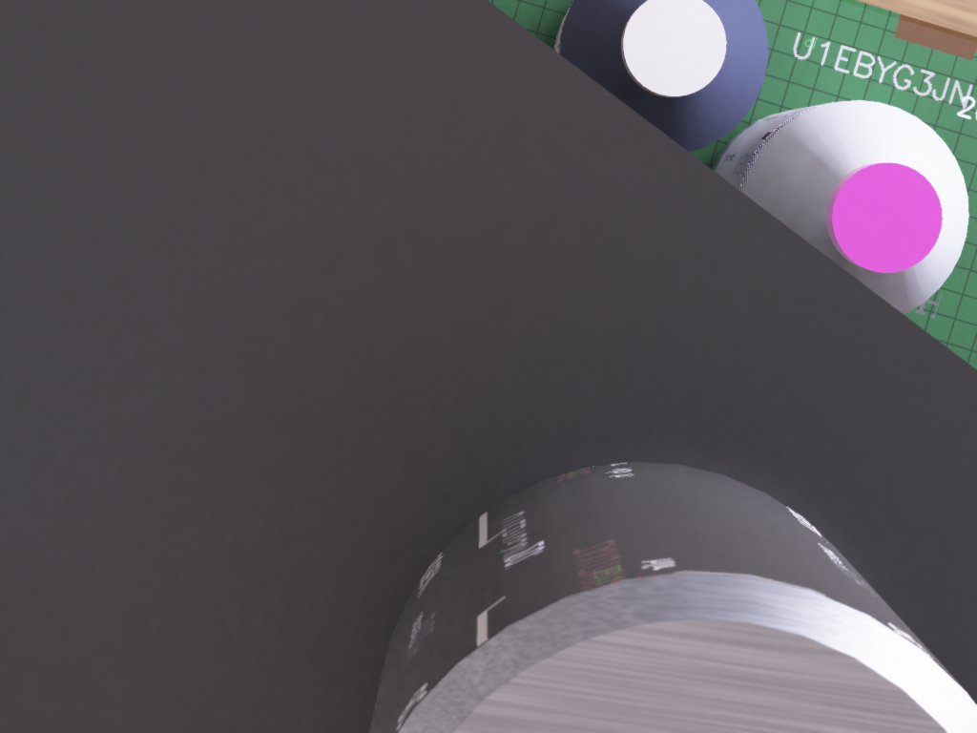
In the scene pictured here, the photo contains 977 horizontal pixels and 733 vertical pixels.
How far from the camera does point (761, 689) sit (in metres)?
0.268

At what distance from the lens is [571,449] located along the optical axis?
377 millimetres

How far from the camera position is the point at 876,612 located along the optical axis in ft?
0.925

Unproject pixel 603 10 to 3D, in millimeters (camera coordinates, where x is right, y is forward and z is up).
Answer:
(35, 802, 107)

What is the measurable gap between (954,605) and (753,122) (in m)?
0.557

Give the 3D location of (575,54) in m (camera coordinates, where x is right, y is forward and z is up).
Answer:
(0.027, 0.810, 0.095)

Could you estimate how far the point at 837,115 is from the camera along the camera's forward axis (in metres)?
0.774

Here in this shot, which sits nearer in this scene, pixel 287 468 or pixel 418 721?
pixel 418 721

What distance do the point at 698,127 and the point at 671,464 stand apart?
1.469 feet

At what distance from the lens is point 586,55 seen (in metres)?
0.806

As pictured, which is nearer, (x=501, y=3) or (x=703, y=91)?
(x=703, y=91)

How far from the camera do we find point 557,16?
919 millimetres

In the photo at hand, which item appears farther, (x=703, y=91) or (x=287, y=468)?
(x=703, y=91)

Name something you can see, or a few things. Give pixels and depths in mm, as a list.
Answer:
- bottle (672, 60): 772 mm

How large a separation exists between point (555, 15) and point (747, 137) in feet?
0.307

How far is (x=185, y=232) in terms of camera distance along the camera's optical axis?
1.228ft

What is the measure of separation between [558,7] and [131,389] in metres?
0.563

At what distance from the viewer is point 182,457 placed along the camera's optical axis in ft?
1.236
